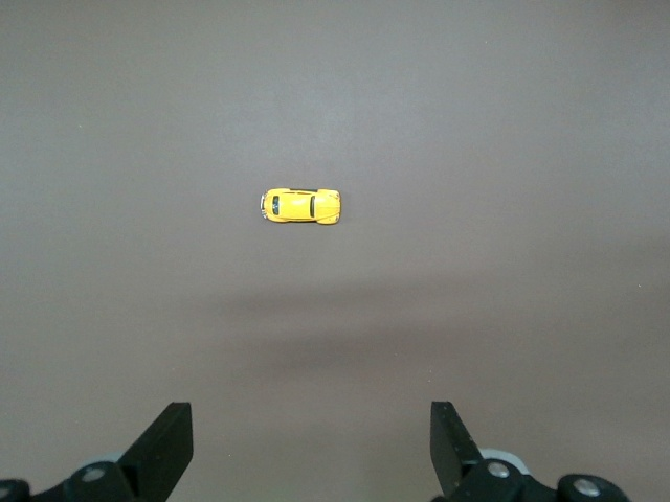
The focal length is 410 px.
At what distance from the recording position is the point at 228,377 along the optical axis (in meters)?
0.615

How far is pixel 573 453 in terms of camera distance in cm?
64.4

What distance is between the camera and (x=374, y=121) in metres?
0.560

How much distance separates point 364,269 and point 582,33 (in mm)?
437

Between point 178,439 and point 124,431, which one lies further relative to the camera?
point 124,431

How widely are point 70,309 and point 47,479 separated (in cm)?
28.3

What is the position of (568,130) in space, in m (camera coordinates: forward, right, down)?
(0.566, 0.324, -0.176)

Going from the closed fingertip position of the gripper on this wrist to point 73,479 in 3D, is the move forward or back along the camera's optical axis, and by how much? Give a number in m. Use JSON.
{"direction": "back", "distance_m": 0.063}

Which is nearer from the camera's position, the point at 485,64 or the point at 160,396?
the point at 485,64

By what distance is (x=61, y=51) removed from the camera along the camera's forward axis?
1.763 ft

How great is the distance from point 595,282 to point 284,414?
512 millimetres

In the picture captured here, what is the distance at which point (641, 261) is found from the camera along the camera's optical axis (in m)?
0.598

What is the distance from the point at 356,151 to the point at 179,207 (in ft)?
0.861

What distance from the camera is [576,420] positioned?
63.6cm

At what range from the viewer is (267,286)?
59.5 cm

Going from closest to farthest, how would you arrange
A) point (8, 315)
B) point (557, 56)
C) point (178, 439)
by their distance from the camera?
point (178, 439)
point (557, 56)
point (8, 315)

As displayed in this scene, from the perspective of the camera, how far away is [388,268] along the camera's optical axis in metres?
0.594

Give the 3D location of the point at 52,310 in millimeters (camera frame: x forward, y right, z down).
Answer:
(594, -421, 81)

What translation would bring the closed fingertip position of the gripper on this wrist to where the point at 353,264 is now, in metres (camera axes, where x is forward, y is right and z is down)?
(0.428, 0.032, -0.050)

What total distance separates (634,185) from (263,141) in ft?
1.755

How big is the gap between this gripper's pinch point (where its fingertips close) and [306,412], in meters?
0.498

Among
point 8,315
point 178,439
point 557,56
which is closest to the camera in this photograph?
point 178,439

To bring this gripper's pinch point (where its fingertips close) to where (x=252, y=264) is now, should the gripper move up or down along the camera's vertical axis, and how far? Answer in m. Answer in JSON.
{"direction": "up", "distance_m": 0.050}

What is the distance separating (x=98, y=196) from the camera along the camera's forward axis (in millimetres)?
569

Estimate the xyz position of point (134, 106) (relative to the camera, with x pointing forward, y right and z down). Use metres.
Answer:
(0.551, -0.279, -0.205)

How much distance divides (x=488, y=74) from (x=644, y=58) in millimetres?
215

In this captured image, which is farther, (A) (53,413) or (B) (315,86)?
(A) (53,413)
